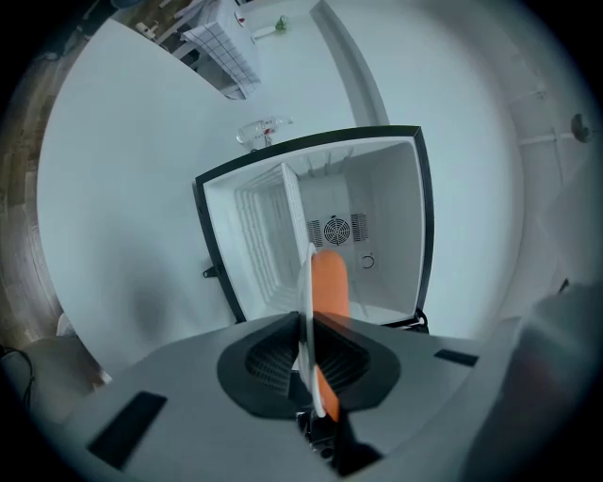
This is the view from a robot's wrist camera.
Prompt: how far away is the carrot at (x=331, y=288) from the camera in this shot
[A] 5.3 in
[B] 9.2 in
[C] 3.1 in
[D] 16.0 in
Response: [A] 5.3 in

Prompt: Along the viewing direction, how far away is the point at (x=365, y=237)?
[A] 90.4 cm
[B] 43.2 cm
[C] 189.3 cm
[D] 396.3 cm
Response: [B] 43.2 cm

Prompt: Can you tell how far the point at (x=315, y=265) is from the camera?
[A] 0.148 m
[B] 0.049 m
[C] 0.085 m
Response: [A] 0.148 m

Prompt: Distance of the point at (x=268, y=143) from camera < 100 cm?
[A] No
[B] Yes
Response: [B] Yes

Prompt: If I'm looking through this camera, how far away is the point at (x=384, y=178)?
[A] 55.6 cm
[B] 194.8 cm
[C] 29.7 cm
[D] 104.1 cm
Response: [C] 29.7 cm

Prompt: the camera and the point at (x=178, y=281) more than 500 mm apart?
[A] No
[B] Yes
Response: [A] No

